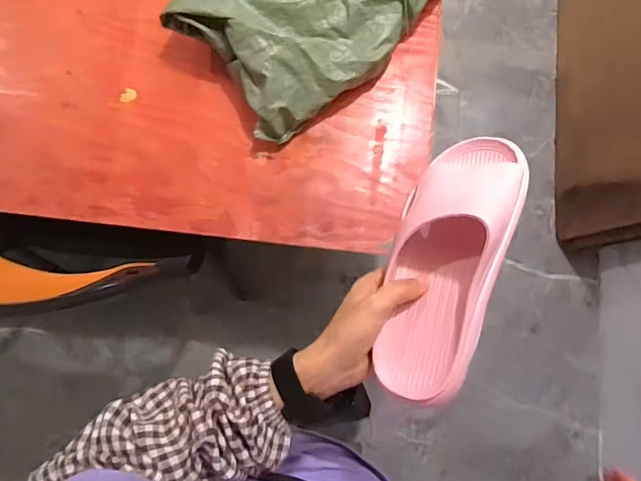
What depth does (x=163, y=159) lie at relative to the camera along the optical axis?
3.175 feet

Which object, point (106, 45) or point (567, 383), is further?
point (567, 383)

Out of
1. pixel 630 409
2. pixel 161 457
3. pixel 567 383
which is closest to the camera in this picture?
pixel 161 457

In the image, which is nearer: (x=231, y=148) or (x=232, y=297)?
(x=231, y=148)

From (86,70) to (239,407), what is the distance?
88.9cm

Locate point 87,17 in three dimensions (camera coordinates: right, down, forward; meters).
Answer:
(-0.486, -0.466, 0.985)

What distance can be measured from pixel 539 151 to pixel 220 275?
109.4 centimetres

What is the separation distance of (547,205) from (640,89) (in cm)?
47.7

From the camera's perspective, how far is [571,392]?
1371 millimetres

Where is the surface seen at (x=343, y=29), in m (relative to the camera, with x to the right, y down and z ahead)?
(0.048, -0.420, 0.908)

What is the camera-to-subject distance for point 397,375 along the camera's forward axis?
1.244 feet

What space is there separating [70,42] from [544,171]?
1.371m

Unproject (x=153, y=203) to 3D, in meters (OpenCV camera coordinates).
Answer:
(-0.340, -0.076, 0.957)

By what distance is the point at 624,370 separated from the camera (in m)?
1.226

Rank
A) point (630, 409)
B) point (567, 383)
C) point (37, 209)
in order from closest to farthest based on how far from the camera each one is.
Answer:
point (37, 209)
point (630, 409)
point (567, 383)

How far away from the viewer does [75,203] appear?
92.2 centimetres

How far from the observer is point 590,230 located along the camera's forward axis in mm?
1277

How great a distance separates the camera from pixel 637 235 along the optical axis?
3.865 ft

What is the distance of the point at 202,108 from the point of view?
98.5 centimetres

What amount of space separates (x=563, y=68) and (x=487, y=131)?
328mm

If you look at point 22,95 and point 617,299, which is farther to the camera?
point 617,299

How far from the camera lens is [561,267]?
144.4cm

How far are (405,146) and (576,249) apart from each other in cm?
78.7
